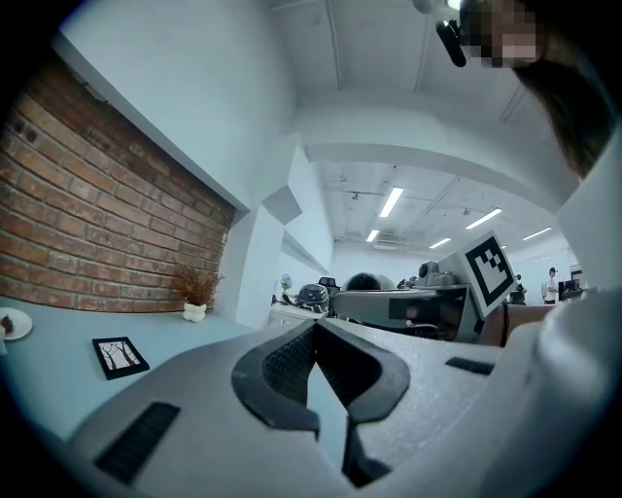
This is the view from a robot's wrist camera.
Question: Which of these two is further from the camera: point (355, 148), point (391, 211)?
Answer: Point (391, 211)

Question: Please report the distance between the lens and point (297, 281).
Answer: About 2.57 m

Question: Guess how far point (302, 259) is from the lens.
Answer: About 2.71 m

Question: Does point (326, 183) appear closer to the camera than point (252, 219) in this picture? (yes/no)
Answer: No

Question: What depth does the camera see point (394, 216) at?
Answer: About 3.74 m

